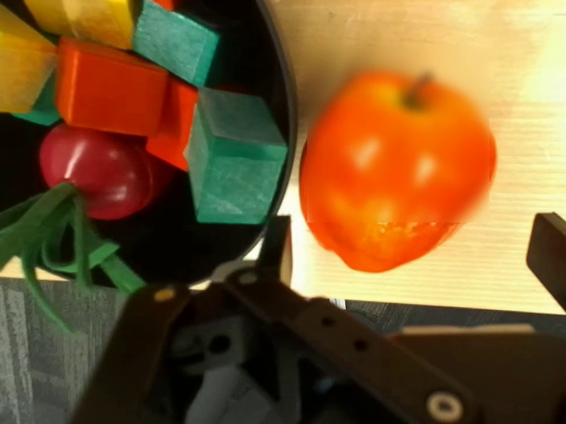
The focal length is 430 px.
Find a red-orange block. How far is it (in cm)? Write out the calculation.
Position in the image: (111, 87)
Opposite edges: (102, 130), (115, 49)
Span in the image = sqrt((115 - 102)^2 + (130 - 49)^2) = 82 px
True span: about 3.7 cm
Depth = focal length * true span / span in the image = 430 * 3.7 / 82 = 19.4 cm
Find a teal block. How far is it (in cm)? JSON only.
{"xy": [237, 151], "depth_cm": 18.0}
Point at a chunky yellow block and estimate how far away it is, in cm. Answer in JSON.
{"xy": [11, 59], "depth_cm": 17.9}
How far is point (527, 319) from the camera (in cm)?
139.7
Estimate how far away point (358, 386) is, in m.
0.076
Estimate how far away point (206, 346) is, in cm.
11.1
